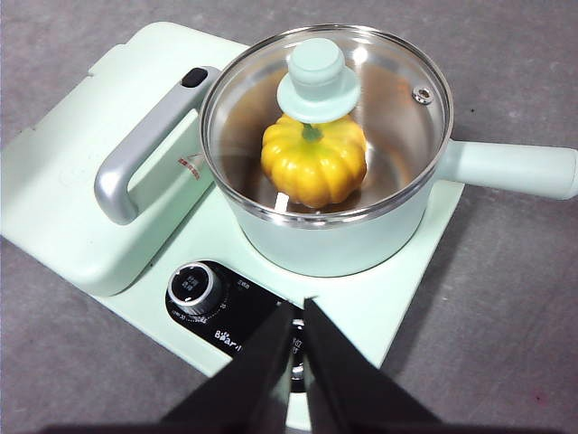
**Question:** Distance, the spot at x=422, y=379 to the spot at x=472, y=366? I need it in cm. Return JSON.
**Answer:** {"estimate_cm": 3.9}

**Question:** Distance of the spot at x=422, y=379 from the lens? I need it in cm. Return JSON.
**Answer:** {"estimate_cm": 30.7}

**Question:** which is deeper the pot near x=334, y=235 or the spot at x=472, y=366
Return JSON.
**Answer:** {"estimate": "spot at x=472, y=366"}

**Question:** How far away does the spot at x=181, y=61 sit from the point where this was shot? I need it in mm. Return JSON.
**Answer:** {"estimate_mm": 387}

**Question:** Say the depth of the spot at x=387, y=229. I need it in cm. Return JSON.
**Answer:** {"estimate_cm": 25.1}

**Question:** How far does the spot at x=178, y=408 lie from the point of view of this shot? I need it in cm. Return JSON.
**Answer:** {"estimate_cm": 7.1}

